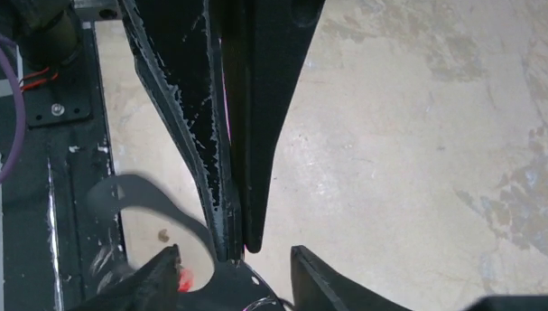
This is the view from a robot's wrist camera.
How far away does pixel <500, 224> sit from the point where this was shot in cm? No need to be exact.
About 45 cm
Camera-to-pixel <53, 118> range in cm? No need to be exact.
About 41 cm
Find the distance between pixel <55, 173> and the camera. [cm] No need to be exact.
About 39 cm
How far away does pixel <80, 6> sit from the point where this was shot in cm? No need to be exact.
About 13 cm
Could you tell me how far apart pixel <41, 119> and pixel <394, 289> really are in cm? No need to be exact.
About 41 cm
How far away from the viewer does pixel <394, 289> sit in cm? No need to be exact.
About 40 cm
